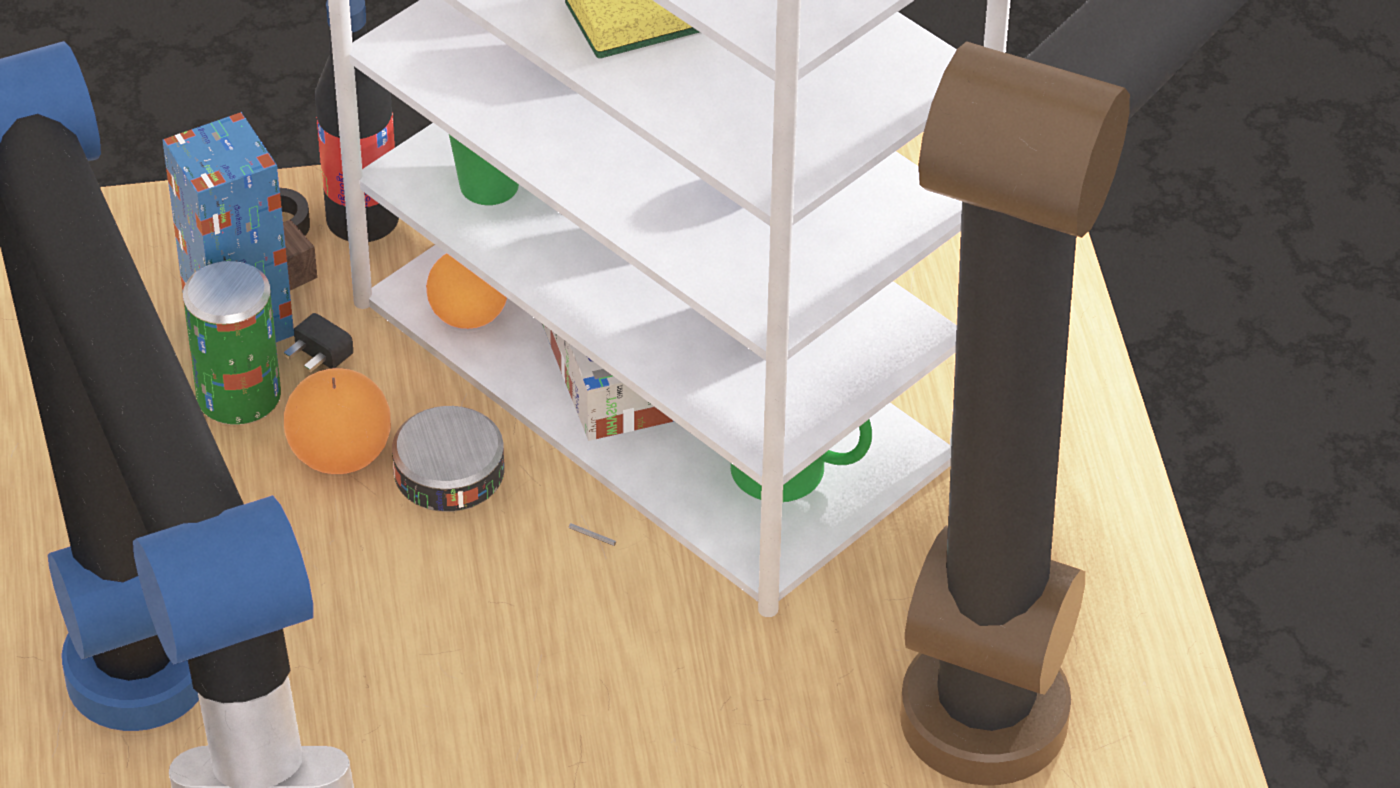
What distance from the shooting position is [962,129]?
7.277 ft

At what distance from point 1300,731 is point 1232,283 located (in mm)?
644

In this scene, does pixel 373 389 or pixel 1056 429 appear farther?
pixel 373 389

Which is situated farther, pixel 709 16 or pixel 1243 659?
pixel 1243 659

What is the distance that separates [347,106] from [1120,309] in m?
1.61

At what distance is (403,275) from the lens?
3.02m

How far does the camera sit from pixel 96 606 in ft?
8.64

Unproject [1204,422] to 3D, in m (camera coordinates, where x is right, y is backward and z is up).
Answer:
(0.557, -4.154, -0.031)

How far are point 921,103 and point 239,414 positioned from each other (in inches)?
25.15

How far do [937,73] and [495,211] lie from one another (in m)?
0.43

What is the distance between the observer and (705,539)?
9.304 ft

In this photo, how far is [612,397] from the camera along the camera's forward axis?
287.4 cm

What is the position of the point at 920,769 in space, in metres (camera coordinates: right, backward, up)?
(0.158, -2.702, -0.270)

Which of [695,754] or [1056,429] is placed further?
[695,754]

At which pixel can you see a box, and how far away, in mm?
[229, 206], 2855 mm

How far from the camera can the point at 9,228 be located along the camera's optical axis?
248.5 centimetres

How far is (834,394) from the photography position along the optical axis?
2.76m

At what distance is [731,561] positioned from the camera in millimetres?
2821
